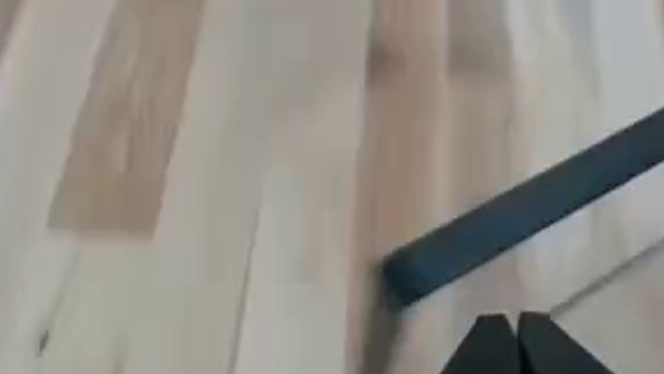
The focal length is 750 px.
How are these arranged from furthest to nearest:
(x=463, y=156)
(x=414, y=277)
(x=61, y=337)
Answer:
(x=463, y=156) → (x=61, y=337) → (x=414, y=277)

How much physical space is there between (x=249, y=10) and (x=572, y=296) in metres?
0.23

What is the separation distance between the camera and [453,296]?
0.33 meters

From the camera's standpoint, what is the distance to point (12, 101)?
1.230ft

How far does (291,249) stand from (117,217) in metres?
0.08

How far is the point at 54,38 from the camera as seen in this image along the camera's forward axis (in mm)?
399

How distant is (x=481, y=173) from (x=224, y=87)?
5.31 inches

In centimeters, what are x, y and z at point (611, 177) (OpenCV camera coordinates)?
(5.8, -0.2, 15.0)

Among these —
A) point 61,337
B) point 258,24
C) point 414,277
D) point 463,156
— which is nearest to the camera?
point 414,277

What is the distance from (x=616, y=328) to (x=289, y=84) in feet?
0.67

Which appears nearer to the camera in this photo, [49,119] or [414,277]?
[414,277]

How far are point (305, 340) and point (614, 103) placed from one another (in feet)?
0.69

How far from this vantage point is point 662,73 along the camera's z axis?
40.7 centimetres

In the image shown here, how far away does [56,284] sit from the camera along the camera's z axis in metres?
0.32

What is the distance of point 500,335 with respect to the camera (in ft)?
0.30

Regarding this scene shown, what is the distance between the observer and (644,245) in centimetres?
34.2

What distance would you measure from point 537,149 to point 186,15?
0.20 metres

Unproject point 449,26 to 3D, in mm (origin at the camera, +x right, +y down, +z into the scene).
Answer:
(67, -89, 419)

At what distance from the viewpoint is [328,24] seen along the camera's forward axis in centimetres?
41.5

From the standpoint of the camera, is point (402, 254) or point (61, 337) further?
point (61, 337)

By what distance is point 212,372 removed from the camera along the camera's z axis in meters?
0.30

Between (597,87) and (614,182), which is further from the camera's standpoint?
(597,87)

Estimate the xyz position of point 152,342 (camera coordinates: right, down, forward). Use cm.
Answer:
(-7.1, 6.3, 31.0)
